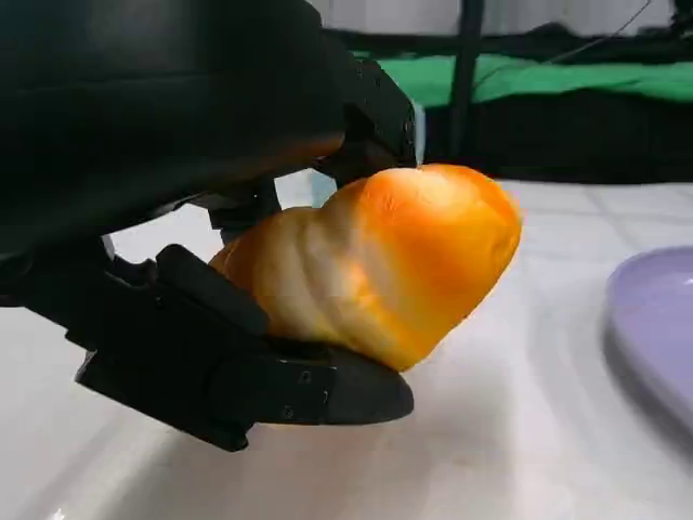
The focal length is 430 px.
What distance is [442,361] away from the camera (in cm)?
21.4

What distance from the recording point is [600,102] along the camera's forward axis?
436mm

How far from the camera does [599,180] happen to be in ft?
1.461

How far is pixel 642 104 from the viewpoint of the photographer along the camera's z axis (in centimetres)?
42.9

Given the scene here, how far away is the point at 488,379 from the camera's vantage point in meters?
0.201

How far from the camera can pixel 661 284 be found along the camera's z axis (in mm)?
244

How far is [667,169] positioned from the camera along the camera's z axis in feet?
1.429

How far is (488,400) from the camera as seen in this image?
0.625 ft

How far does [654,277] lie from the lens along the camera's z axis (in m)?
0.245
